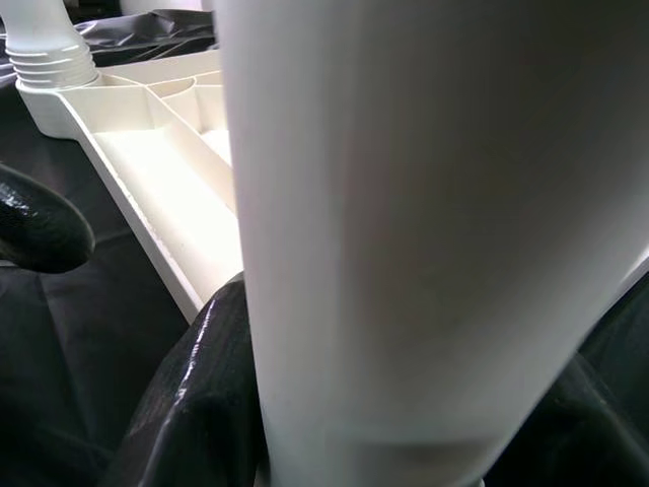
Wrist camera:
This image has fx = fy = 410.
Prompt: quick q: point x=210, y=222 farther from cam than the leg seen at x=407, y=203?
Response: Yes.

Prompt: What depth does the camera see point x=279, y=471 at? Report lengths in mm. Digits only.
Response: 63

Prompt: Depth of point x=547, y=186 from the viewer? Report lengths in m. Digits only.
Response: 0.044

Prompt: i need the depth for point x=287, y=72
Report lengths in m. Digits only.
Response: 0.043

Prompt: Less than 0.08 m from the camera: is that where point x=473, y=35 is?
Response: Yes.

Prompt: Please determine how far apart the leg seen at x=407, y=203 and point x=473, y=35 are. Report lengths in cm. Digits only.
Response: 1.7

